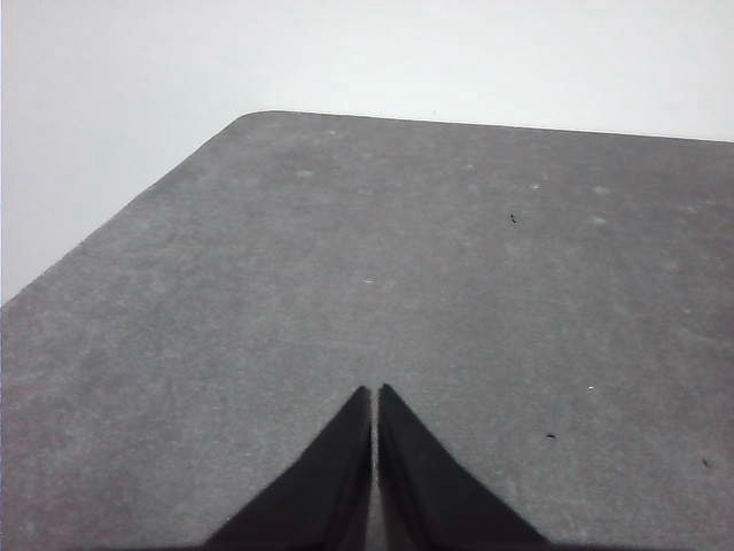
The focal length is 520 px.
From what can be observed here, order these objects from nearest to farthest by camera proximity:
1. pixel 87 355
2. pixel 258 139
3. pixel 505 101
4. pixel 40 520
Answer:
pixel 40 520 → pixel 87 355 → pixel 258 139 → pixel 505 101

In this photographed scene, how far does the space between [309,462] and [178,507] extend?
0.167 m

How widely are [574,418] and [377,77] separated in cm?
52.3

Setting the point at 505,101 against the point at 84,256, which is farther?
the point at 505,101

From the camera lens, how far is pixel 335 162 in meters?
0.565

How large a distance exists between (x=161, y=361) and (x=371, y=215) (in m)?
0.225

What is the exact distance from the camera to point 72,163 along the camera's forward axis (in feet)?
2.487

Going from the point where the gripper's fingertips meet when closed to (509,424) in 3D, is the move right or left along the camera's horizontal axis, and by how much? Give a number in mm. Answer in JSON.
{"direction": "right", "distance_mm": 68}

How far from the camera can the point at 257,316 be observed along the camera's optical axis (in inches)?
13.12

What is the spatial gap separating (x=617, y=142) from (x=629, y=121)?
0.041m

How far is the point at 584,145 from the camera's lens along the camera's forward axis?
635mm

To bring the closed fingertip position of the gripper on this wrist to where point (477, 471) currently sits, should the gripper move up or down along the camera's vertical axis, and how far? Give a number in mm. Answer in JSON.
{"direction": "down", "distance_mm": 61}

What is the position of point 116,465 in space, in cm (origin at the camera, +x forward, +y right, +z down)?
(23.8, -11.8, 8.6)

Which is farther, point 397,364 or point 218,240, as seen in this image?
point 218,240

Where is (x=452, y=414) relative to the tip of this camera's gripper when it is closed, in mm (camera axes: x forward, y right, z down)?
(148, 39, 43)

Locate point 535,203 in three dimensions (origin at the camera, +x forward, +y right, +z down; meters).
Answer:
(0.491, 0.150, -0.068)

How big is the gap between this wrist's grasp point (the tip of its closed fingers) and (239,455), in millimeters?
149

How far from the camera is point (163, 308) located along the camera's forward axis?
33.8cm

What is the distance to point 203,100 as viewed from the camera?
699mm

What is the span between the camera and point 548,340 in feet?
1.065

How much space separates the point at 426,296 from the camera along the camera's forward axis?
0.359m

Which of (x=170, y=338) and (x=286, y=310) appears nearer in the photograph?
(x=170, y=338)

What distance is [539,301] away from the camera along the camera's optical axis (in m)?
0.359

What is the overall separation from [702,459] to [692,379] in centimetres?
6.0

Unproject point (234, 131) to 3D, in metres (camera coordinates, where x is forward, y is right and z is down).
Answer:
(0.646, -0.174, -0.179)

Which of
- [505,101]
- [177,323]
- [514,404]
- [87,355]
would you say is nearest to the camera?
[514,404]

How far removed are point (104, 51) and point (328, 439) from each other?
748 millimetres
